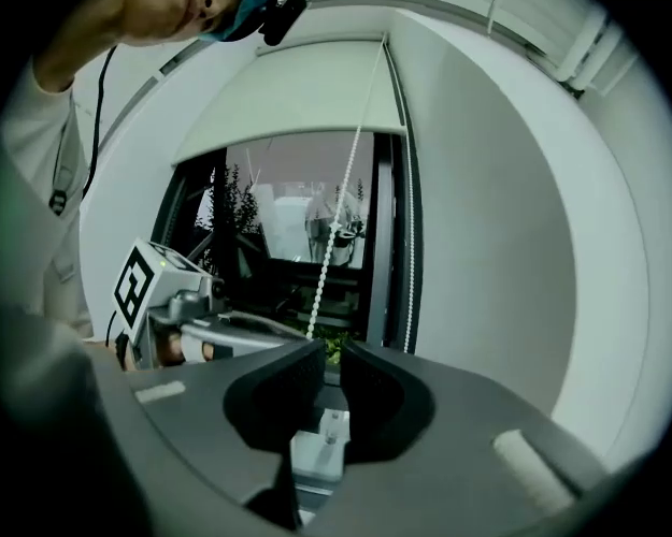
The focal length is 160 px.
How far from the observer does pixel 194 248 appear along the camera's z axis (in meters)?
0.52

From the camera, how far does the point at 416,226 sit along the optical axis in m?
0.27

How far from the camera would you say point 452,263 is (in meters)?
0.17

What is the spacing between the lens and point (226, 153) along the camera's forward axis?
1.707 feet

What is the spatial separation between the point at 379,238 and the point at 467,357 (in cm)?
24.4

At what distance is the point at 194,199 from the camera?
18.44 inches

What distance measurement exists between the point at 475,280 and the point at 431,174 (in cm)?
20.3

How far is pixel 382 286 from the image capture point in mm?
301

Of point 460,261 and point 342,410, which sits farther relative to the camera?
point 342,410

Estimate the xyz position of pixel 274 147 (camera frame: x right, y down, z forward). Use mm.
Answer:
(-228, -447, 496)

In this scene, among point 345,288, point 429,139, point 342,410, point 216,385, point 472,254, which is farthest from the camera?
point 345,288

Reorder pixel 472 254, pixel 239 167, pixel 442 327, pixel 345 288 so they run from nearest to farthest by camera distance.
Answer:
pixel 472 254
pixel 442 327
pixel 239 167
pixel 345 288

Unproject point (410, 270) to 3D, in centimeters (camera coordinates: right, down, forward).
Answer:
(12.5, 0.3, 26.0)

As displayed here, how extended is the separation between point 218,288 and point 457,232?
0.27m

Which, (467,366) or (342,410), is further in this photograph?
(342,410)

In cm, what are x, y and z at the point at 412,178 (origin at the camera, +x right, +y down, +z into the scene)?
(15.1, -17.7, 27.8)

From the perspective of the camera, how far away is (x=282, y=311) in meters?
0.65

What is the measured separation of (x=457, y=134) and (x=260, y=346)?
304 millimetres

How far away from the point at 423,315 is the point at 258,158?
0.73 m

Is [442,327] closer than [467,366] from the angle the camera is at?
No

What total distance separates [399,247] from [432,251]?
0.07m

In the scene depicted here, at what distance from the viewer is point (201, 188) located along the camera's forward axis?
48.7 centimetres

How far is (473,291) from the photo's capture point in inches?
5.09
